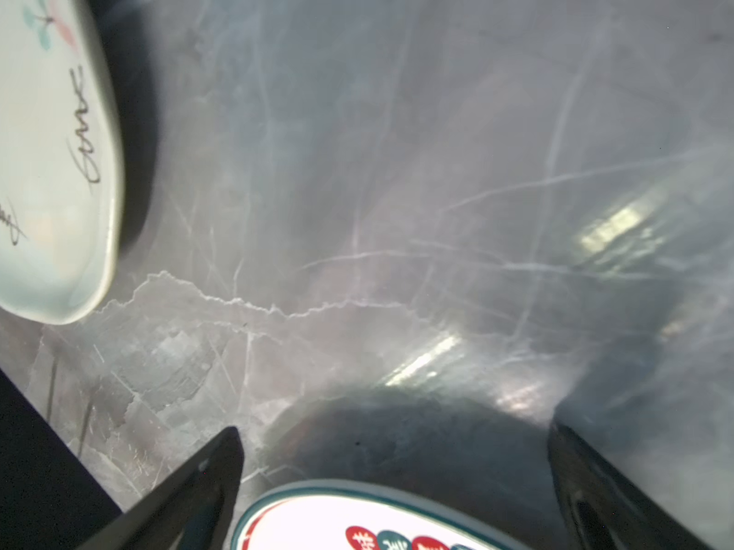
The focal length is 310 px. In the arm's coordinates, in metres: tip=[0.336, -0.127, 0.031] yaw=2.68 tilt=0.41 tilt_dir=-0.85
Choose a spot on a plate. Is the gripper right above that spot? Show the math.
Plate: pixel (42, 132)
Going straight down, the gripper lands at: (412, 397)
Gap right in the image ~ -0.167 m
Gap up in the image ~ 0.088 m
Image right, in the arm's axes = (cos(yaw), sin(yaw)) = (cos(2.68), sin(2.68)) = (-0.895, 0.445)
Image up, in the arm's axes = (-sin(yaw), cos(yaw)) = (-0.445, -0.895)
Move = gap right * image right + gap up * image up = -0.167 * (-0.895, 0.445) + 0.088 * (-0.445, -0.895) = (0.110, -0.153) m
New position = tip + move = (0.336, -0.127) + (0.110, -0.153) = (0.446, -0.280) m
Length of the move = sqrt(0.110**2 + (-0.153)**2) = 0.188 m
Lined up (within 0.02 m)? 0.188 >= 0.02, so no
